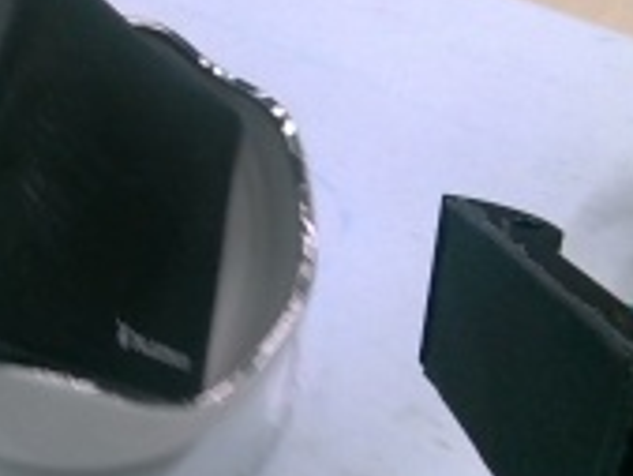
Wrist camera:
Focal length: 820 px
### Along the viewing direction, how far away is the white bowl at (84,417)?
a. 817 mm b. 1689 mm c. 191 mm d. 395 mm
c.

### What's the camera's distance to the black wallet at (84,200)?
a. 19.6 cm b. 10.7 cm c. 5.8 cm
a.

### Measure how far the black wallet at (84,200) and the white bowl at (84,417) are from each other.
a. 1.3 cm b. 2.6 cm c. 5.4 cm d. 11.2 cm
c.

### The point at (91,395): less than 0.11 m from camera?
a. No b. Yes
a.

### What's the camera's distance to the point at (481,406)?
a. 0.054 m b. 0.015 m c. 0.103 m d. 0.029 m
c.

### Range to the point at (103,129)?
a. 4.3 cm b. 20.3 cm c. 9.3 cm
b.

